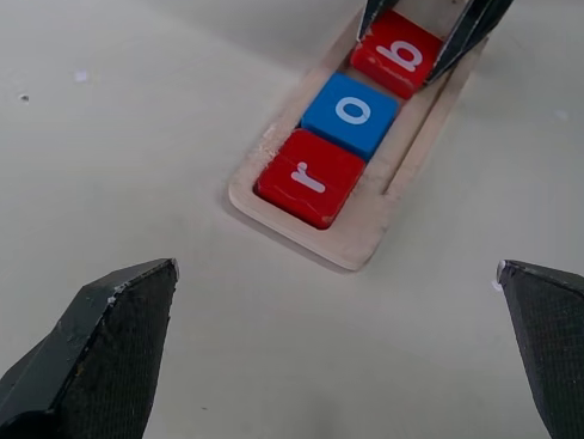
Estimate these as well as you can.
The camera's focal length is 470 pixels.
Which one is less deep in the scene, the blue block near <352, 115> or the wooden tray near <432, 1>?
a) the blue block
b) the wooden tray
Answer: a)
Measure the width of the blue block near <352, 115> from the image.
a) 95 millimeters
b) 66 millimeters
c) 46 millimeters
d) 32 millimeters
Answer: d)
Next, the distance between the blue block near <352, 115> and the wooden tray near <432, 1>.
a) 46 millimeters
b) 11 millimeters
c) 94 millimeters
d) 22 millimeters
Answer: c)
